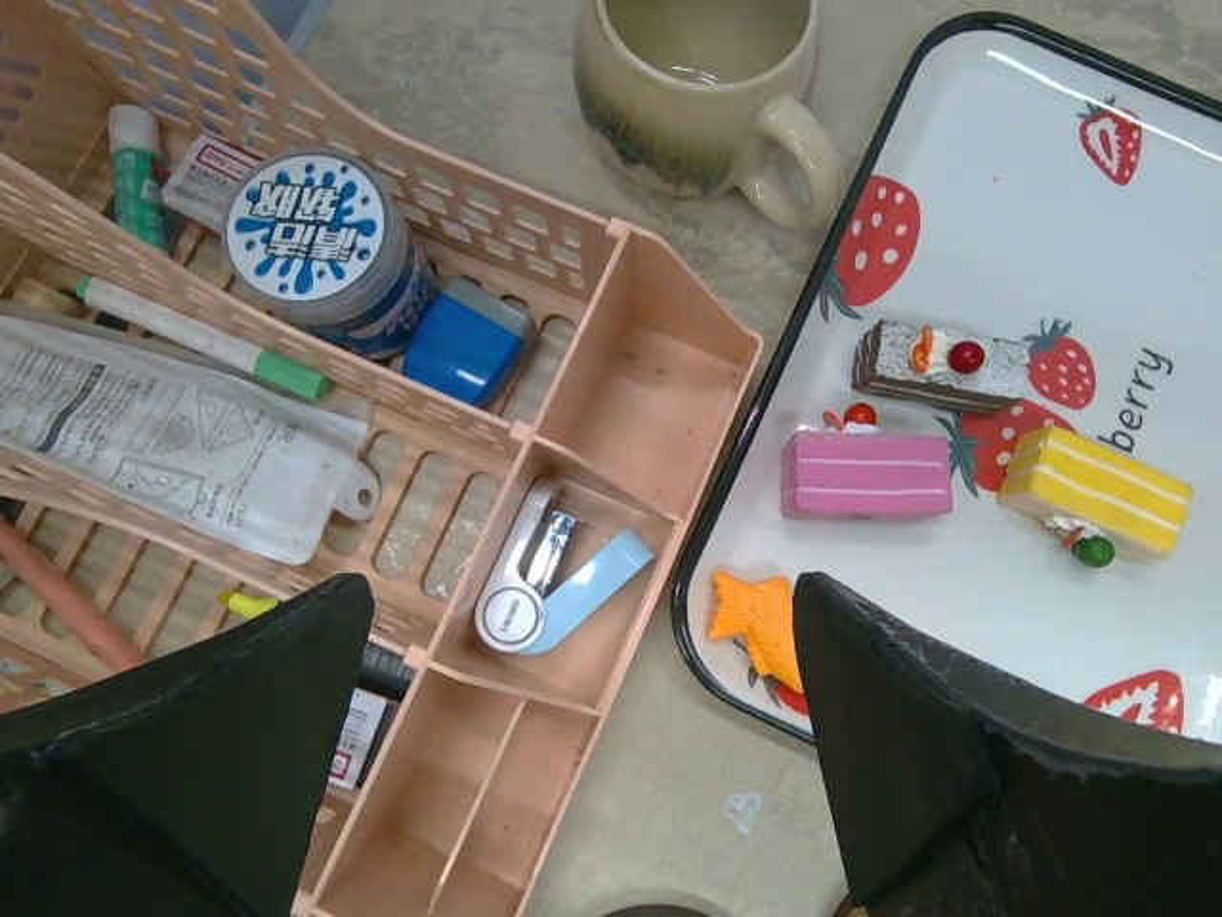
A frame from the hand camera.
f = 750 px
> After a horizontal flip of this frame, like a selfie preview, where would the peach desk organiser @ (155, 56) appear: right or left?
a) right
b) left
a
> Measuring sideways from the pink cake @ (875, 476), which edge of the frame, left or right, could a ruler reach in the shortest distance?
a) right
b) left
a
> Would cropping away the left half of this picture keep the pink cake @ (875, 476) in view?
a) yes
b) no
a
